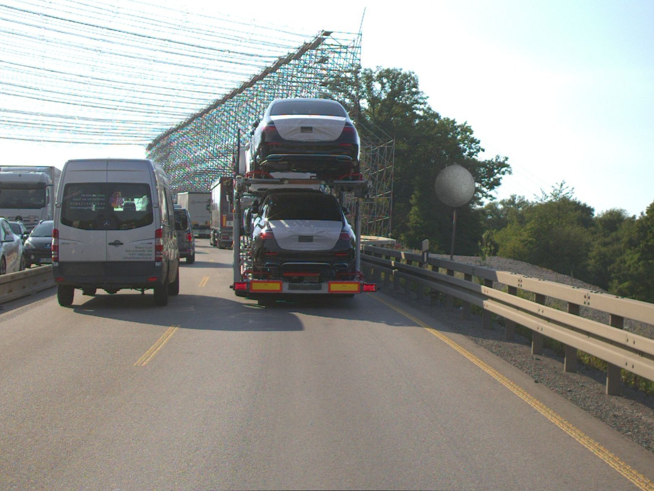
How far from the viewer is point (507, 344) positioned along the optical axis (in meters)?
18.1

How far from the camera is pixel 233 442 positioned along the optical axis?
9706 mm

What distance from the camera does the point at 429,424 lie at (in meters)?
11.0

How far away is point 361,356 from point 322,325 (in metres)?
4.28

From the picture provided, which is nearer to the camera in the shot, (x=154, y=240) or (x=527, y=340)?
(x=527, y=340)

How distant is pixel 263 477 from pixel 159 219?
19.3 m

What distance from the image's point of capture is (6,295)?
24.9 meters

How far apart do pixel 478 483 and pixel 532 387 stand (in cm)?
514

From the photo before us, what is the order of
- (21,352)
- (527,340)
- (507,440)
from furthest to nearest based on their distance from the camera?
1. (527,340)
2. (21,352)
3. (507,440)

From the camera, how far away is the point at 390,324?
21.1m

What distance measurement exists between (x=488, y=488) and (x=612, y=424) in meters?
2.98

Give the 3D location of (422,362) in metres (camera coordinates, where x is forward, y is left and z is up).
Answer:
(15.53, -1.06, -1.29)

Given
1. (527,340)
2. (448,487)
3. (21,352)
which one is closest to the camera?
(448,487)

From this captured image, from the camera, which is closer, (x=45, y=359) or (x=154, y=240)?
(x=45, y=359)

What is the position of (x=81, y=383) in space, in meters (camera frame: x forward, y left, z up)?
(13.23, 2.32, -1.29)

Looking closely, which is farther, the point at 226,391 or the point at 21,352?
the point at 21,352

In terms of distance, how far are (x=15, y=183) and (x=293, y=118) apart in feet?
135

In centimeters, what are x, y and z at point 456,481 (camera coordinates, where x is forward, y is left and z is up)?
(844, -78, -141)

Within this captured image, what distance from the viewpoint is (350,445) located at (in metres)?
9.64

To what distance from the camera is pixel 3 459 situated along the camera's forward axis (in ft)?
29.2

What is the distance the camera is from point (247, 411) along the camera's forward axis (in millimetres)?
11374

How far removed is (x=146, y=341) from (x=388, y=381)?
4.98 m

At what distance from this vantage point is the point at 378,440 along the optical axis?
10007mm
